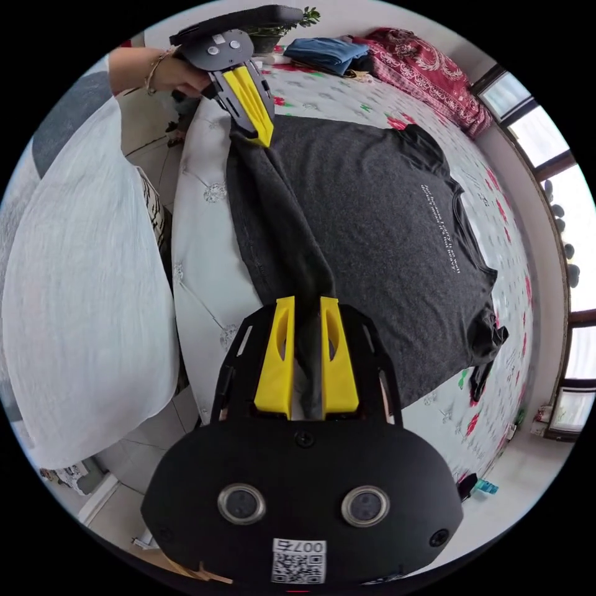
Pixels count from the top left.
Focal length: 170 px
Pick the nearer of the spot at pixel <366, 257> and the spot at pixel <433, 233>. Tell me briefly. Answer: The spot at pixel <366, 257> is closest.
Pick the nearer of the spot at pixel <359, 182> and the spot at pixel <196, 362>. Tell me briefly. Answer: The spot at pixel <196, 362> is closest.
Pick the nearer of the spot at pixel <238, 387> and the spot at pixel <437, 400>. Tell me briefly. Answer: The spot at pixel <238, 387> is closest.
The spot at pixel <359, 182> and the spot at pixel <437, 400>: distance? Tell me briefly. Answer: roughly 0.384 m
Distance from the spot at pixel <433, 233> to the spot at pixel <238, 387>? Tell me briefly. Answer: Looks like 0.350 m.
